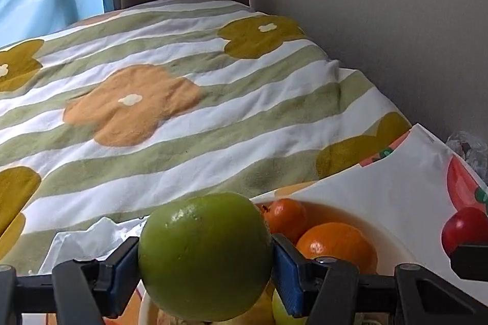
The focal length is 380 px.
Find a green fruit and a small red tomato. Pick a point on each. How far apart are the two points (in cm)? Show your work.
Green fruit: pixel (205, 250), depth: about 12.3 cm
Small red tomato: pixel (469, 224), depth: about 15.9 cm
Difference across the image: about 13.4 cm
Depth difference = 15.9 - 12.3 = 3.6 cm
Distance = sqrt(difference across the image^2 + depth difference^2) = sqrt(13.4^2 + 3.6^2) = 13.9 cm
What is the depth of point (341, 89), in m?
0.75
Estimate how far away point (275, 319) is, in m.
0.20
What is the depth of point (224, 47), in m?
0.95
